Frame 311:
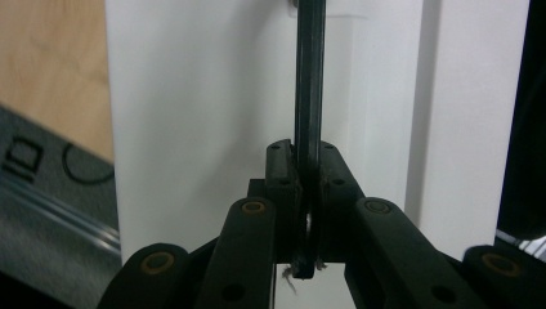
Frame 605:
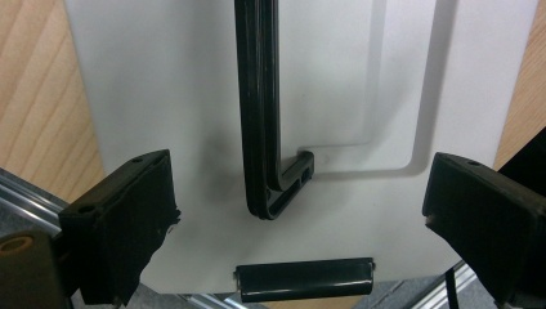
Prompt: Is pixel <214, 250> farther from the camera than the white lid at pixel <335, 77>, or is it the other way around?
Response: pixel <214, 250>

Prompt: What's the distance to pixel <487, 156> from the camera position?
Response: 12.9 cm

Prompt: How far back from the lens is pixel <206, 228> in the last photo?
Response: 13.5 cm

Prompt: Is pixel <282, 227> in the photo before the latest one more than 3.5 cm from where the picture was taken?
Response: yes

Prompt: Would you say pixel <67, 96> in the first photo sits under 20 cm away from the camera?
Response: no

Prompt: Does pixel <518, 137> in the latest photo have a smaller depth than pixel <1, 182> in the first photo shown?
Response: yes

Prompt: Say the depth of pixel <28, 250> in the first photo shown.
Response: 111.4 cm

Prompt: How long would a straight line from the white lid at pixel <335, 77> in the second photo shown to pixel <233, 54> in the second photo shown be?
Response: 4.3 cm

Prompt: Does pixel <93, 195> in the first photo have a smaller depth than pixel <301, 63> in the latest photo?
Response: no

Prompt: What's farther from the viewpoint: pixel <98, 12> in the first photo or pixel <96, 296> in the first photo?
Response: pixel <96, 296> in the first photo

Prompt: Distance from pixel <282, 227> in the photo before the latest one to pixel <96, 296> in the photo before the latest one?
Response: 141.9 cm

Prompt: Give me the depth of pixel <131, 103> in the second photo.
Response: 11.3 cm

